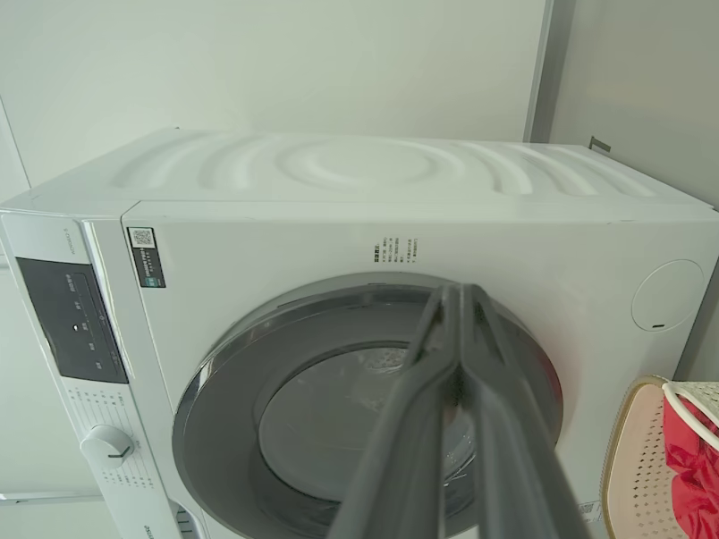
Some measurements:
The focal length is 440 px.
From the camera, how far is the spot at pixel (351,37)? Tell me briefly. It's about 84.2 cm away.
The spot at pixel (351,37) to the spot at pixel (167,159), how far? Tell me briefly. roughly 48.6 cm
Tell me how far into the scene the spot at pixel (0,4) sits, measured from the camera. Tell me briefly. Roughly 82.3 cm.
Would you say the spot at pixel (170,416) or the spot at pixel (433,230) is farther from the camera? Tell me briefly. The spot at pixel (170,416).
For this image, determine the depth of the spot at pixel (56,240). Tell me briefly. It's roughly 40.4 cm from the lens.
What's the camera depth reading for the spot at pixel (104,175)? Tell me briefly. The spot at pixel (104,175) sits about 48.9 cm away.
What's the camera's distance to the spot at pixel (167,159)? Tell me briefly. Maybe 53.6 cm.
